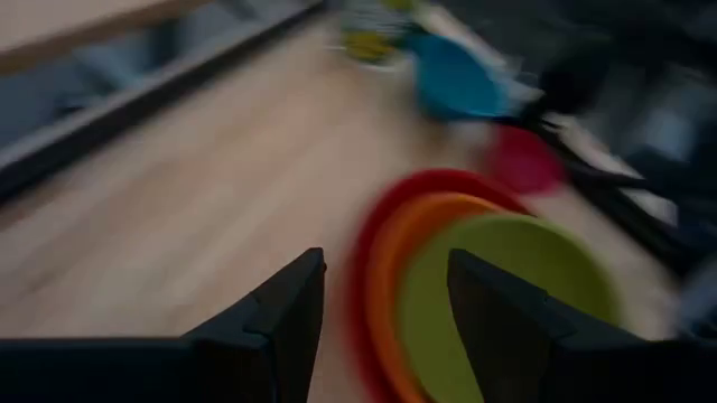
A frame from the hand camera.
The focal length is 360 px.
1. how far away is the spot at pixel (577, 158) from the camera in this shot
That's 0.625 meters.
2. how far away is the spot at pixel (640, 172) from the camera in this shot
That's 0.577 meters.
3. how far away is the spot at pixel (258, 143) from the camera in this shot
That's 0.409 meters.
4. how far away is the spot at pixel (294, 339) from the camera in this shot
That's 0.071 meters.
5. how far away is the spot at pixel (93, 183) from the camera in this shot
That's 0.321 meters.
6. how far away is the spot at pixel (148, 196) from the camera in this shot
That's 0.334 meters.
